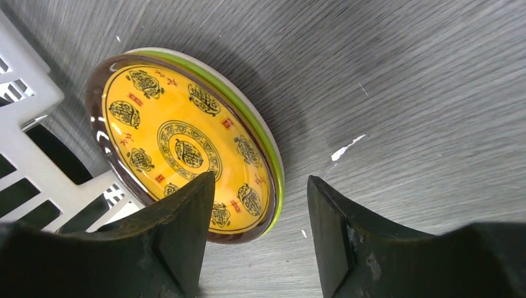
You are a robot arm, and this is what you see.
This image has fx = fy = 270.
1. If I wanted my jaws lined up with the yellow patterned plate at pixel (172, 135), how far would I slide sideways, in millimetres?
61 left
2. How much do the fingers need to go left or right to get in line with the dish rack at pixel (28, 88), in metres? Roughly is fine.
0.17 left
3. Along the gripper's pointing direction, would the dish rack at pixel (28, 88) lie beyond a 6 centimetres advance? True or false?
True
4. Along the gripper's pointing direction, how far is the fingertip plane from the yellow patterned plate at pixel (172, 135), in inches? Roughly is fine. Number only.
2
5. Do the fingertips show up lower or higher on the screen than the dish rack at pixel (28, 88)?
Lower
